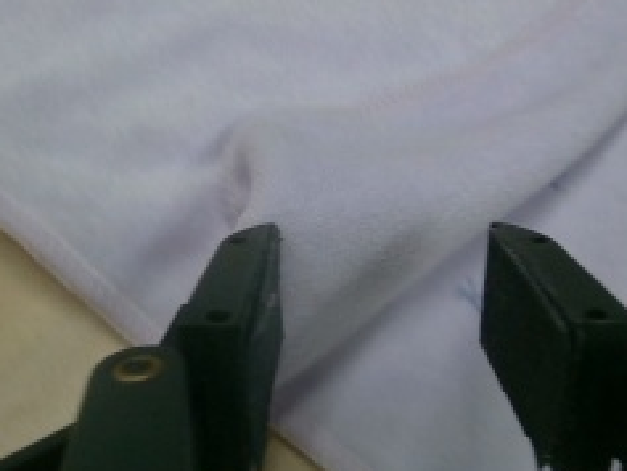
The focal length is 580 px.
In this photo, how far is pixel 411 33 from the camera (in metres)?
0.196

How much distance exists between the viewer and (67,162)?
14.5 cm

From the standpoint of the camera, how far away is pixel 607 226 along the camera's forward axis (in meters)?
0.172

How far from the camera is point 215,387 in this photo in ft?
0.240

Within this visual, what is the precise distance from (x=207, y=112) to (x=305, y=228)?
0.060 meters

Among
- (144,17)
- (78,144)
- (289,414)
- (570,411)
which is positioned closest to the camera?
(570,411)

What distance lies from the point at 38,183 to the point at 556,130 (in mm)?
148

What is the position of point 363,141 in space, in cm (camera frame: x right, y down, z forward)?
(1.4, -2.6, 15.6)

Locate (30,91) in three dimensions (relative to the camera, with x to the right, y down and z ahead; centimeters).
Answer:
(-7.6, -3.9, 15.6)

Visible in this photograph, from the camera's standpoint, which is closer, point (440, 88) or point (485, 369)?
point (485, 369)

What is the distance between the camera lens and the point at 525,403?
8.1 cm

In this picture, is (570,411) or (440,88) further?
(440,88)

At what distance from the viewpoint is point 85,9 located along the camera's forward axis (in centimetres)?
17.5

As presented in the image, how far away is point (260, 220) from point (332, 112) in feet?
0.199

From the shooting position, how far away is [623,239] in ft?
0.563

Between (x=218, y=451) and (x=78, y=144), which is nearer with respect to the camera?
(x=218, y=451)

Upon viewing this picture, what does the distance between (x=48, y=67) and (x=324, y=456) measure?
12.7 centimetres

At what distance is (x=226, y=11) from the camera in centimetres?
18.3

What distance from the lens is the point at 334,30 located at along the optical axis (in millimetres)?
188

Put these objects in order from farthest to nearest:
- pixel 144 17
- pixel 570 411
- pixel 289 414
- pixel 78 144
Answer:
1. pixel 144 17
2. pixel 78 144
3. pixel 289 414
4. pixel 570 411

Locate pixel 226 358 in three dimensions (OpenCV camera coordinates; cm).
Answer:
(-1.1, 1.5, 7.3)

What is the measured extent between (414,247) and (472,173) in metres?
0.032

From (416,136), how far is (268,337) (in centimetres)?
9.5
